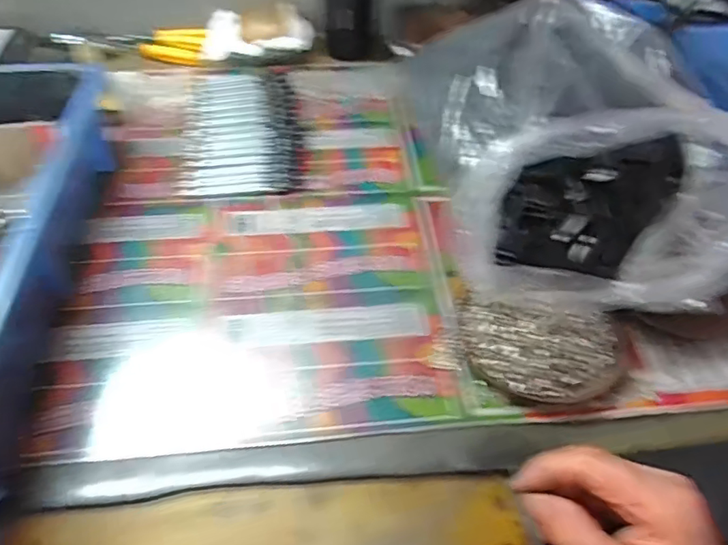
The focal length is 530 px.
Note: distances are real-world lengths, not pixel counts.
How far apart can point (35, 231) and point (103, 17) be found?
1.652 ft

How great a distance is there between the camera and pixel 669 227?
39.8cm

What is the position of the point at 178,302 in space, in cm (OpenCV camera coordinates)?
(-14.2, 2.3, 40.8)

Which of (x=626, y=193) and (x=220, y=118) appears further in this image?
(x=220, y=118)

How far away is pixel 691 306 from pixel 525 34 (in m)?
0.24

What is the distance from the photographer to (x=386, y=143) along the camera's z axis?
54.6 centimetres

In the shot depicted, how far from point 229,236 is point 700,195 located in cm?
36.6

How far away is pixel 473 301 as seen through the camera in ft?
1.28

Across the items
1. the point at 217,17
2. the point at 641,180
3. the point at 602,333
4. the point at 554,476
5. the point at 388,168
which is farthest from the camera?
the point at 217,17

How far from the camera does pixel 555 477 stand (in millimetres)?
271

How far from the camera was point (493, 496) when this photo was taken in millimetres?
312

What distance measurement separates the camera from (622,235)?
409 millimetres

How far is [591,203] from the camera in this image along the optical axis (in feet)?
1.35

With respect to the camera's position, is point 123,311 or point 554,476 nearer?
point 554,476

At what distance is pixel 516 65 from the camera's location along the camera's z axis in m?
0.41

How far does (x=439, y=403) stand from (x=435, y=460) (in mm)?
39

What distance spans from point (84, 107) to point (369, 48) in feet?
1.14

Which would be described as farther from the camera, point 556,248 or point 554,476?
point 556,248

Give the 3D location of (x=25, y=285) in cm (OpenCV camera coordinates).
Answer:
(-20.9, 0.8, 33.1)

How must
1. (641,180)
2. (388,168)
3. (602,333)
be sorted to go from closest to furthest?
(602,333), (641,180), (388,168)

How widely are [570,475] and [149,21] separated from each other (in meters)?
0.77

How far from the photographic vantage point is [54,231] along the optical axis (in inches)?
14.57

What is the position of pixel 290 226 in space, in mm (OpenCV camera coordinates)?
(-64, -40, 460)
